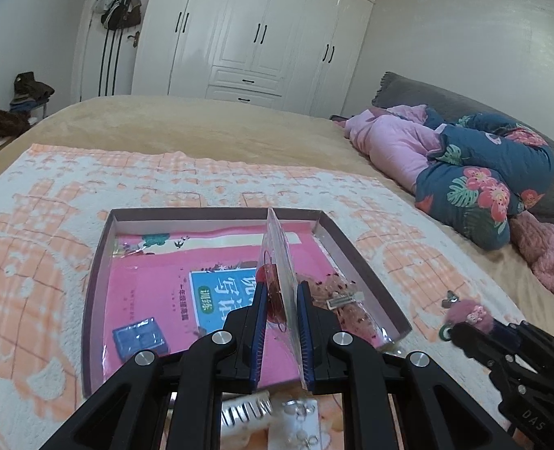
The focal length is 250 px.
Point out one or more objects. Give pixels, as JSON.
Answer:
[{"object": "clear packet", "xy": [279, 248]}]

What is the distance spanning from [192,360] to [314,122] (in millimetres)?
1599

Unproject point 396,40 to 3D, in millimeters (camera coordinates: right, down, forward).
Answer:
(1200, -1884, 1825)

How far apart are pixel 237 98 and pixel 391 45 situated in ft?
5.66

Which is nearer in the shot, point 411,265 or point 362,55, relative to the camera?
point 411,265

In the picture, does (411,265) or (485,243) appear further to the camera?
(485,243)

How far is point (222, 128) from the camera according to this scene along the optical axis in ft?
2.75

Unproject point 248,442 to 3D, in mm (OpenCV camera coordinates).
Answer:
(-22, 160, 133)

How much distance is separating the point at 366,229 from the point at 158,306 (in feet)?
1.20

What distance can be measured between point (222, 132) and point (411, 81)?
1.80m

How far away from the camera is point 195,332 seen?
20.7cm

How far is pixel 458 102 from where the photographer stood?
124.5 cm

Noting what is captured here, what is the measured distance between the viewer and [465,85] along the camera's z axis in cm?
127.2

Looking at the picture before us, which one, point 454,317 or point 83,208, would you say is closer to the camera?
point 454,317

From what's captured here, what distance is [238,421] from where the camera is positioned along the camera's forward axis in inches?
4.86

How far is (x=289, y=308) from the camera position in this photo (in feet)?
0.35

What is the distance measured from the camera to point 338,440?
14.4cm

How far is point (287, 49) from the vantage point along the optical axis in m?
2.16
